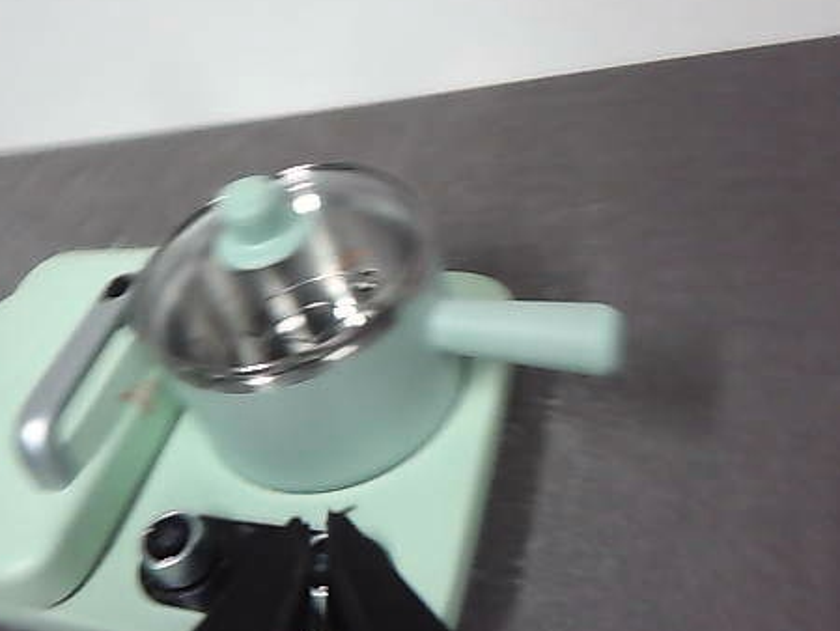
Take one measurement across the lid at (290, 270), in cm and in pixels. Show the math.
Physical size ≈ 15.1 cm
Edge pixels: (178, 375), (390, 178)
Apparent size = √((390 − 178)² + (375 − 178)²) = 289 px
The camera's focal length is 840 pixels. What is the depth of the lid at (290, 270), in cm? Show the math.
Distance from the camera = focal length × physical size ÷ apparent size = 840 × 15.1 ÷ 289 = 43.9 cm
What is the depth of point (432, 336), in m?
0.396
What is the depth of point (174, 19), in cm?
82.3
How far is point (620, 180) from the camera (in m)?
0.615
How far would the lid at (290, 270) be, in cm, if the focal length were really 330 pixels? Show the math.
Distance from the camera = focal length × physical size ÷ apparent size = 330 × 15.1 ÷ 289 = 17.2 cm
